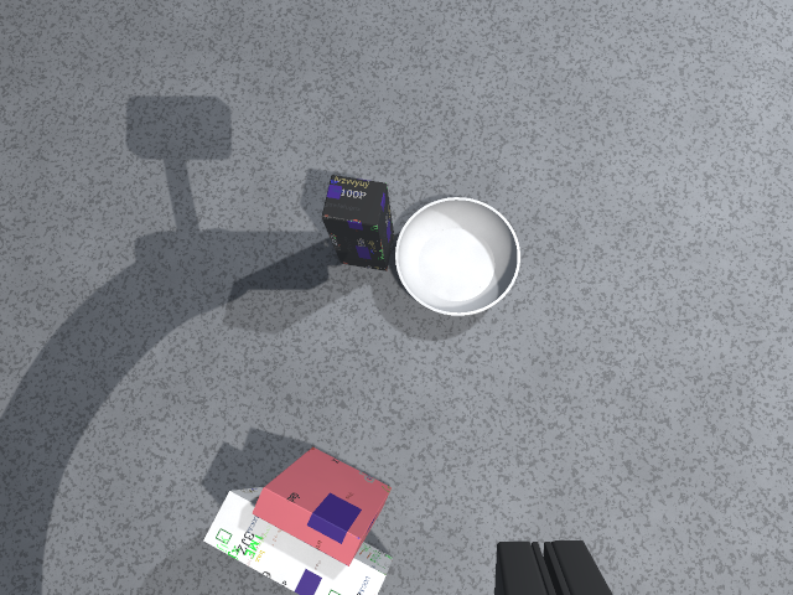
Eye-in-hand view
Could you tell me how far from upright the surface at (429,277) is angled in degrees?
89
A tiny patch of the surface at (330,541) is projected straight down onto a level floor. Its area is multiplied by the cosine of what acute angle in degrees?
18
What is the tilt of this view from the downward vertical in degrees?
15
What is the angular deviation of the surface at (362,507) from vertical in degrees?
18
